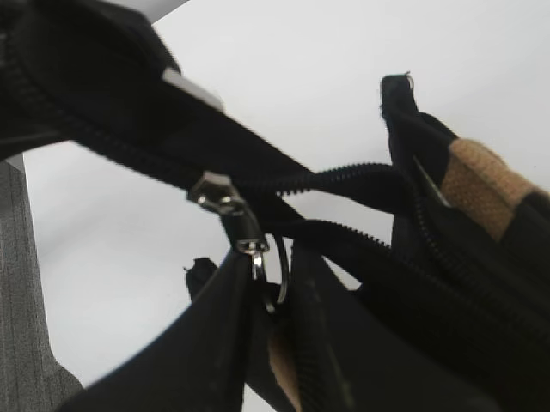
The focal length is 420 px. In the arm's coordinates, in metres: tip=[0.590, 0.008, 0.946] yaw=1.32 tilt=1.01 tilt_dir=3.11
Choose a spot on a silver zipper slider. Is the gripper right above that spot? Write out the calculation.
Silver zipper slider: at (214, 194)
Going straight down, the gripper lands at: (359, 370)
Gap right in the picture ~ -0.004 m
Gap up in the picture ~ 0.011 m
Picture right, in the arm's axes = (cos(yaw), sin(yaw)) = (cos(1.32), sin(1.32)) = (0.248, 0.969)
Picture up, in the arm's axes = (-sin(yaw), cos(yaw)) = (-0.969, 0.248)
Move = gap right * picture right + gap up * picture up = -0.004 * (0.248, 0.969) + 0.011 * (-0.969, 0.248) = (-0.012, -0.001) m
Goal = tip + move = (0.590, 0.008) + (-0.012, -0.001) = (0.578, 0.007) m
Length of the move = sqrt((-0.012)**2 + (-0.001)**2) = 0.012 m
Lined up (within 0.02 m)? 0.012 < 0.02, so yes
